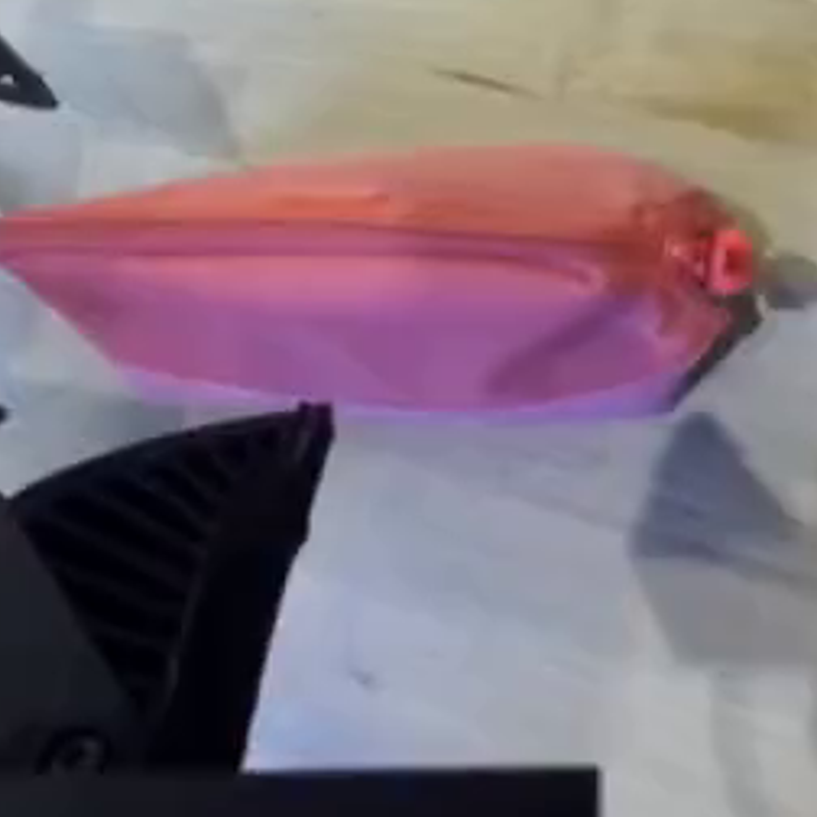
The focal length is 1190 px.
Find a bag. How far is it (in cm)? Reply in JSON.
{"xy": [445, 280], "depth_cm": 32.3}
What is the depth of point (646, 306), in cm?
32.2
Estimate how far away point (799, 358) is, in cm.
37.4
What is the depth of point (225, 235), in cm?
34.1
